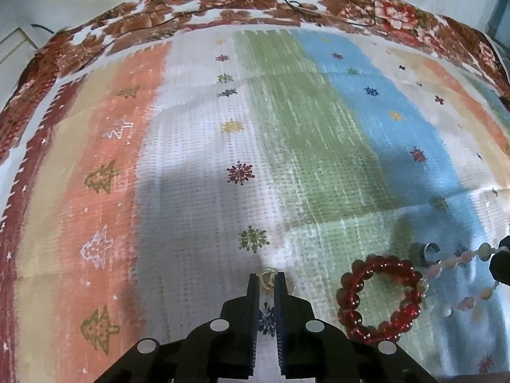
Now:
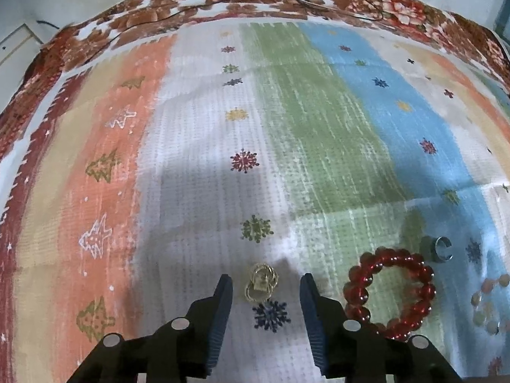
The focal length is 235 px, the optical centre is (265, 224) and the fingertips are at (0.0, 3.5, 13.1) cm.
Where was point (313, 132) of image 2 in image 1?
[306, 143]
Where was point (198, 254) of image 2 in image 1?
[198, 265]
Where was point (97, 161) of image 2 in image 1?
[95, 172]
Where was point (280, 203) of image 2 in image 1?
[275, 214]
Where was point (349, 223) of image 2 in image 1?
[341, 232]
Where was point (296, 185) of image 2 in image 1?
[290, 196]
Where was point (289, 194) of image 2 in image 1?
[283, 206]
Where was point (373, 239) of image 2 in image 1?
[363, 247]
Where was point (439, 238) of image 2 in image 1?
[428, 244]
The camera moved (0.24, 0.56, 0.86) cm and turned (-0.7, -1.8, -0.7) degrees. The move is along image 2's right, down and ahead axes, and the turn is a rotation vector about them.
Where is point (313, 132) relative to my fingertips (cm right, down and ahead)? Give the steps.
Match in image 1: (306, 143)
Lens distortion: small
Corrected for the turn = (306, 143) rotated by (0.7, 1.8, 0.7) degrees = (315, 140)
Disparity in y = 140 - 132 = 8 px, too small to triangulate
Depth ~ 19.6 cm
Right of the camera ~ 4.3 cm
Down from the camera ~ -8.2 cm
From the fingertips = (right, down, depth) - fingertips = (4.3, -8.2, 19.6) - (0.0, 3.5, 13.1) = (4.3, -11.7, 6.5) cm
Between the fingers? no
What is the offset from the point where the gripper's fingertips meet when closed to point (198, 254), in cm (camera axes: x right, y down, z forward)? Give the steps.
Match in image 1: (198, 265)
Lens distortion: small
Corrected for the turn = (198, 265) rotated by (0.7, 1.8, 0.7) degrees = (206, 261)
Disparity in x = 206 - 198 = 8 px, too small to triangulate
Depth ~ 15.0 cm
Right of the camera = (x - centre x) * depth / focal length = (198 - 265) * 15.0 / 235 = -4.3 cm
Down from the camera = (y - centre y) * depth / focal length = (254 - 224) * 15.0 / 235 = 1.9 cm
From the fingertips = (right, down, depth) - fingertips = (-4.3, 1.9, 15.0) - (0.0, 3.5, 13.1) = (-4.3, -1.6, 1.9) cm
Between the fingers? no
